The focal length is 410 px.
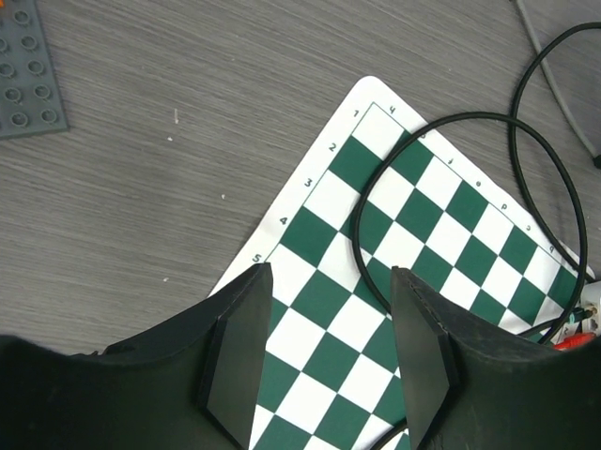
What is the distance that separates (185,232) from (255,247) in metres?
0.052

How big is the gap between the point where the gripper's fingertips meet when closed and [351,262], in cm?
19.1

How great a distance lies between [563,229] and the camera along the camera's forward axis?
40.1cm

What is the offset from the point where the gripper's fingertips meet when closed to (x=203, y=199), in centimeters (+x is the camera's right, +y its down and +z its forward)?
(-8.2, -3.8, 16.0)

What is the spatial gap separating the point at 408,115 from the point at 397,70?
1.64 inches

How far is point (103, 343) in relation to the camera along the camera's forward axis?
288 millimetres

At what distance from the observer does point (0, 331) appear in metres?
0.273

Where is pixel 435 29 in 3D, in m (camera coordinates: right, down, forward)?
(0.126, -0.184, 0.369)

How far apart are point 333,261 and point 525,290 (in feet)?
0.672

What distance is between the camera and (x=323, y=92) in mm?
337

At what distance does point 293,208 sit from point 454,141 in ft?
0.559

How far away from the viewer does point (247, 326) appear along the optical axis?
111mm

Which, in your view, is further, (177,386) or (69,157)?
(69,157)

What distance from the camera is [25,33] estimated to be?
27.7 cm

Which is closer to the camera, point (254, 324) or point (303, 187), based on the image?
point (254, 324)

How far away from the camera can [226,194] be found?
1.029 ft

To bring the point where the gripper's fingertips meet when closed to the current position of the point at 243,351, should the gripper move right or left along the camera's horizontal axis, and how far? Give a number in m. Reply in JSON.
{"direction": "left", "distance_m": 0.025}

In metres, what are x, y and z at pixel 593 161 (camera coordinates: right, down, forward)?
(0.321, -0.070, 0.416)

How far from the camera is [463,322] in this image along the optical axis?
0.089 meters

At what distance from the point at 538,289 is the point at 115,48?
426 mm

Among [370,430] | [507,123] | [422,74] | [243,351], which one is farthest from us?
[507,123]

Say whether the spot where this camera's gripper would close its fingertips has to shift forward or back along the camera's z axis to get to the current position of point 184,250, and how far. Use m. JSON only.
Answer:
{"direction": "forward", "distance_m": 0.155}

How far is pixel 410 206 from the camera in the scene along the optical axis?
1.161 ft

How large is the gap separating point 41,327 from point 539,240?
0.429m

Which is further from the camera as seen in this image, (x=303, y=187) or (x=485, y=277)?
(x=485, y=277)

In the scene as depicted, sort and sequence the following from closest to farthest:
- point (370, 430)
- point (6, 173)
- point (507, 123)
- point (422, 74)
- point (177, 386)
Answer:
point (177, 386), point (6, 173), point (370, 430), point (422, 74), point (507, 123)

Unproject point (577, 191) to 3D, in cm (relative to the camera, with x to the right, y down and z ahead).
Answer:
(29.7, -3.6, 40.9)
